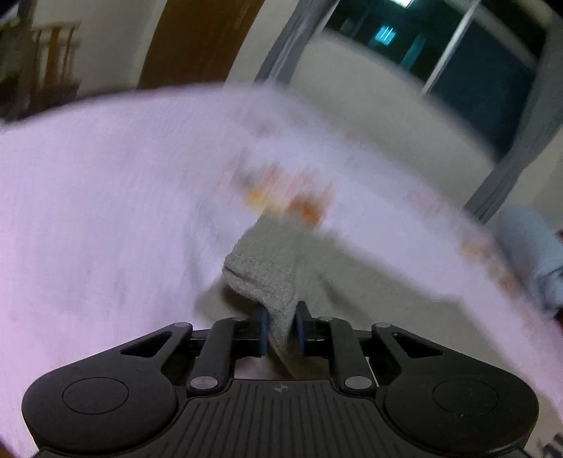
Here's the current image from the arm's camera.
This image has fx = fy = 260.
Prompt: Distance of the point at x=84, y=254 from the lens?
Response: Around 15.9 cm

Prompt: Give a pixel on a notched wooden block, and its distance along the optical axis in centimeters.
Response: Not visible

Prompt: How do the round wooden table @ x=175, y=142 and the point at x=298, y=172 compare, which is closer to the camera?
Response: Not in the image

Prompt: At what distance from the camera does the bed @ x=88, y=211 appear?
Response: Around 18.5 cm

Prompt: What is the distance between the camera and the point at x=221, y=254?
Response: Around 22.9 cm

